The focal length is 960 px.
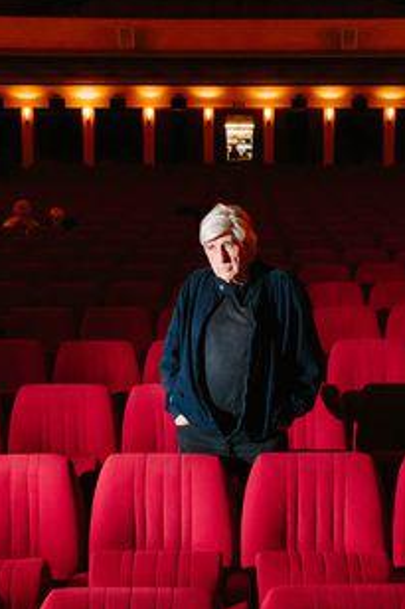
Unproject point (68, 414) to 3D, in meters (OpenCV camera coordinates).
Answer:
(-0.62, 0.50, 4.44)

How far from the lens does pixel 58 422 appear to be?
4.44 meters

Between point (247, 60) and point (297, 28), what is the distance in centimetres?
134

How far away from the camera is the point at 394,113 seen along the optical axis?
21365mm

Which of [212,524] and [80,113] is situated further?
[80,113]

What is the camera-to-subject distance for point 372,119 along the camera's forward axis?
71.6 feet

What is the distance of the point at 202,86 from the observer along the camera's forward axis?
20.9 meters

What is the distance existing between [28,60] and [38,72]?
1.18 ft

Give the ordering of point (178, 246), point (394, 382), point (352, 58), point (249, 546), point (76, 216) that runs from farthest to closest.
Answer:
1. point (352, 58)
2. point (76, 216)
3. point (178, 246)
4. point (394, 382)
5. point (249, 546)

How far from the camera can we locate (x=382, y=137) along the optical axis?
71.6 ft

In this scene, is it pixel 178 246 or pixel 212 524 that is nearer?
pixel 212 524

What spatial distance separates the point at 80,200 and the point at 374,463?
1192 centimetres

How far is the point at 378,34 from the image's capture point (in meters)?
19.9

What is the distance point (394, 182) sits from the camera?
59.0ft

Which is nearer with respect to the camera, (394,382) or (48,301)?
(394,382)

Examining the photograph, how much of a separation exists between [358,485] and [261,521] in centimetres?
36

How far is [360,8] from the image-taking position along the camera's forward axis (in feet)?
66.5

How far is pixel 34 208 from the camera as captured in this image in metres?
14.5

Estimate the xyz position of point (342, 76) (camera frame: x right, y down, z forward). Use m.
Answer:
(3.06, -4.99, 20.71)

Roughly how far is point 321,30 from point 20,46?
628 centimetres

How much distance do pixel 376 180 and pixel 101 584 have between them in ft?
53.8

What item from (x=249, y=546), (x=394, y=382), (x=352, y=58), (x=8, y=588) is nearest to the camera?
(x=8, y=588)

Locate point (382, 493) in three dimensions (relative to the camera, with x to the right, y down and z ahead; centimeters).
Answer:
(66, 69, 353)
